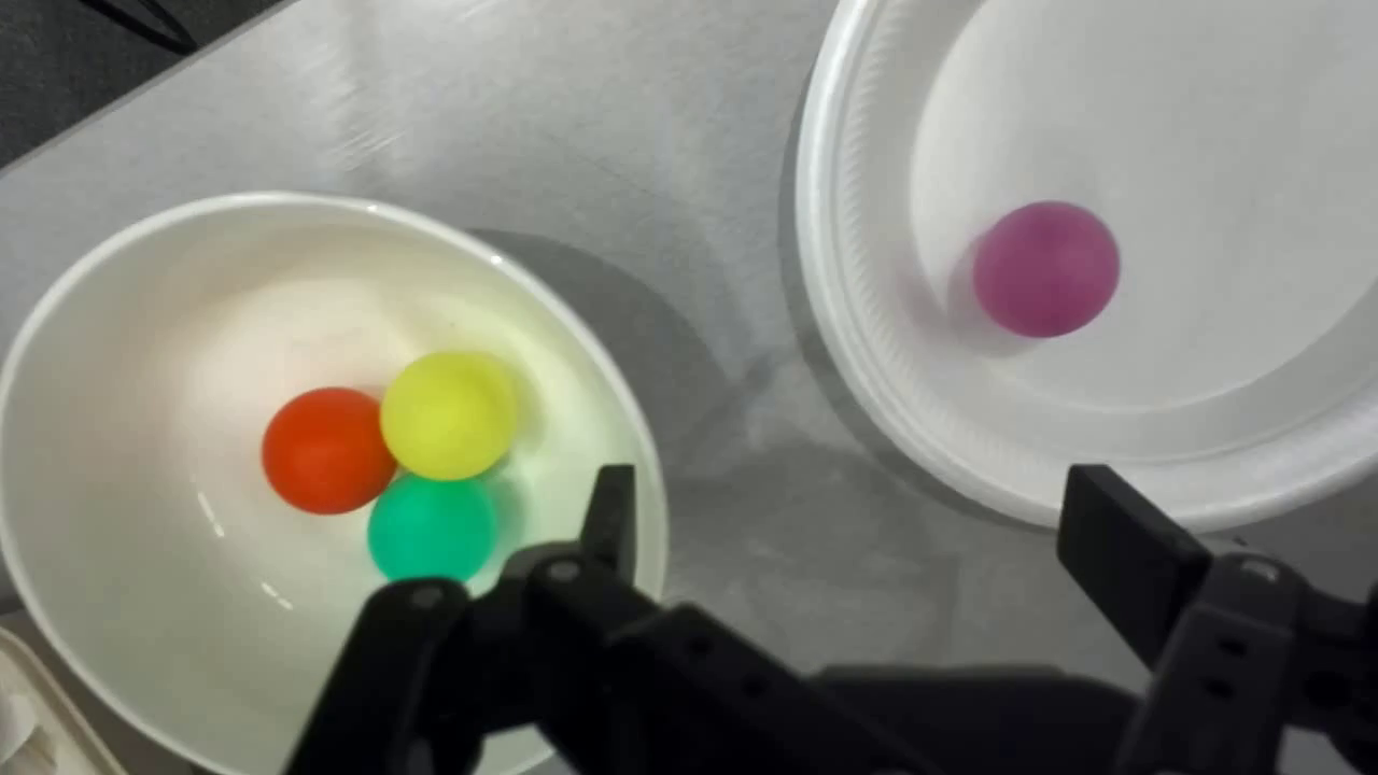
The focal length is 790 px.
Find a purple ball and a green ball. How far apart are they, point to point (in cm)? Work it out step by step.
Purple ball: pixel (1048, 270), depth ≈ 22.5 cm
Green ball: pixel (433, 527), depth ≈ 24.6 cm
Difference in the image plane ≈ 19.8 cm
Depth difference = 24.6 − 22.5 = 2.1 cm
Distance = √(difference in the image plane² + depth difference²) = √(19.8² + 2.1²) = 19.9 cm
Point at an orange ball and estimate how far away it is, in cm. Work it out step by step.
Location: (331, 451)
Edges: (307, 391), (343, 512)
Apparent span = √((343 − 307)² + (512 − 391)²) = 126 px
Actual span ≈ 4.0 cm
Depth = focal length × actual span / apparent span = 790 × 4.0 / 126 = 25.1 cm
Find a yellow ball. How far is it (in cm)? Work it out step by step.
Location: (451, 417)
Edges: (380, 416), (521, 416)
Apparent span = 521 − 380 = 141 px
Actual span ≈ 4.2 cm
Depth = focal length × actual span / apparent span = 790 × 4.2 / 141 = 23.5 cm
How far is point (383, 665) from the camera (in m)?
0.095
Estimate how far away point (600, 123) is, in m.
0.244
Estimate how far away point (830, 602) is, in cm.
29.9
